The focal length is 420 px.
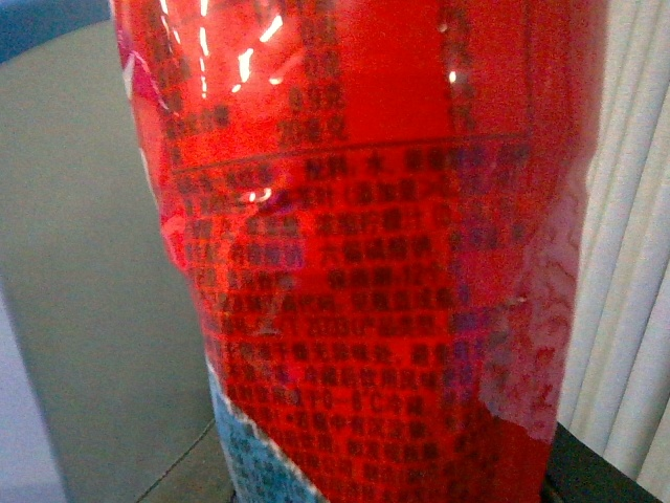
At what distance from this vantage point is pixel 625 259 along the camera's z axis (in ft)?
1.386

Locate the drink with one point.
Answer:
(356,262)

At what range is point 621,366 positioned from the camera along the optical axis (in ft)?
1.443
